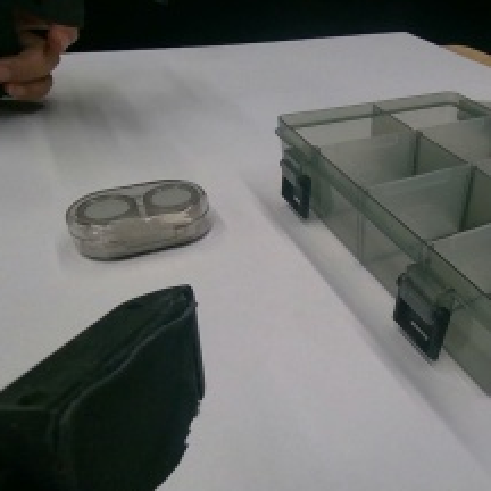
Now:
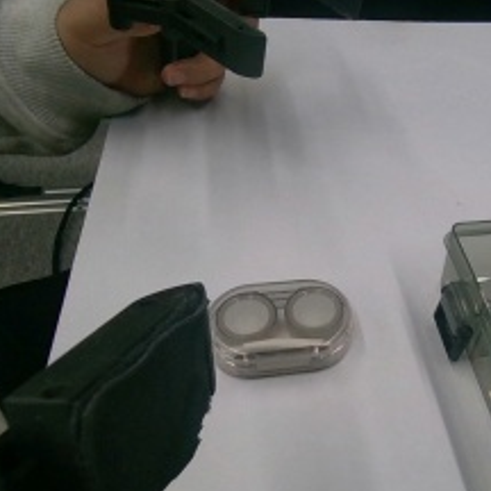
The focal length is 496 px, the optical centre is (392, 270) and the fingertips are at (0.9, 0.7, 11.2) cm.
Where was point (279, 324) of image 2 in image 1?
[139, 209]
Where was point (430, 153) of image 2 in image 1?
[262, 115]
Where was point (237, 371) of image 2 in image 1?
[106, 253]
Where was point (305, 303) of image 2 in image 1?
[162, 195]
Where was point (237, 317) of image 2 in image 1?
[98, 210]
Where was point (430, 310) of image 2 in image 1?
[278, 192]
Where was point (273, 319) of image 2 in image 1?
[133, 207]
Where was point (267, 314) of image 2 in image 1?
[126, 206]
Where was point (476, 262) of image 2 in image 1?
[307, 136]
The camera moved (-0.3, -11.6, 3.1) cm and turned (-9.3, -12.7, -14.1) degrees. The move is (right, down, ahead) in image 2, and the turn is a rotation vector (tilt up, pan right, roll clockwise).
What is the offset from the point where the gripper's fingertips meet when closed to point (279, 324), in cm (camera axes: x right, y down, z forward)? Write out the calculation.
Same point in image 1: (139, 209)
Lens distortion: small
Corrected for the turn = (139, 209) rotated by (9.3, 12.7, 14.1) degrees = (288, 88)
Shift in y = 88 - 324 = -236 px
Pixels from centre = 88 - 270 = -182 px
Depth = (focal length · move down - pixels from centre · move ahead) / shift = (496 · (-11.6) - (-182) · 3.1) / (-236) = (-5753.6 - (-564.2)) / (-236) = -5189.4 / (-236) = 22.0 cm
Right of the camera = (x - centre x) · depth / focal length = (279 - 392) · 22.0 / 496 = -5.0 cm
Down from the camera = (y - centre y) · depth / focal length = (324 - 270) · 22.0 / 496 = 2.4 cm
Offset = (right, down, depth) - fingertips = (-5.0, 2.4, 22.0) - (0.9, 0.7, 11.2) = (-5.9, 1.7, 10.8) cm
Would the fingertips close on that exact spot? no
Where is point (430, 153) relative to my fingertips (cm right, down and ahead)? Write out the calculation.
Same point in image 1: (262, 115)
Lens distortion: small
Corrected for the turn = (262, 115) rotated by (9.3, 12.7, 14.1) degrees = (422, 11)
Shift in y = 11 - 153 = -142 px
Pixels from centre = 11 - 270 = -259 px
Depth = (focal length · move down - pixels from centre · move ahead) / shift = (496 · (-11.6) - (-259) · 3.1) / (-142) = (-5753.6 - (-802.9)) / (-142) = -4950.7 / (-142) = 34.9 cm
Right of the camera = (x - centre x) · depth / focal length = (430 - 392) · 34.9 / 496 = 2.7 cm
Down from the camera = (y - centre y) · depth / focal length = (153 - 270) · 34.9 / 496 = -8.2 cm
Offset = (right, down, depth) - fingertips = (2.7, -8.2, 34.9) - (0.9, 0.7, 11.2) = (1.8, -8.9, 23.7) cm
Would the fingertips close on that exact spot? no
